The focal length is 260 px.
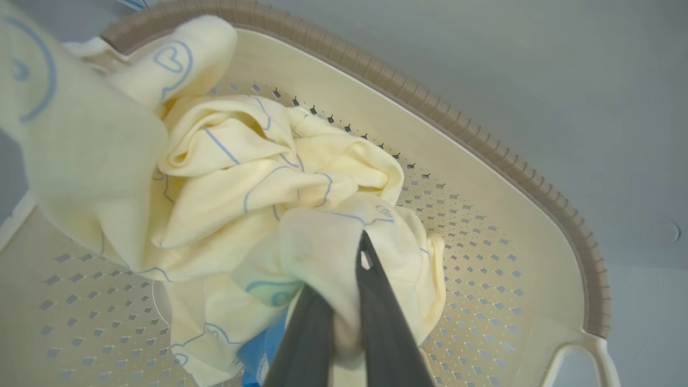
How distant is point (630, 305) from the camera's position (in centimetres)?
28.3

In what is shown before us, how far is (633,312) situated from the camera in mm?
285

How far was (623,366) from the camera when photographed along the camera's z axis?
0.28 m
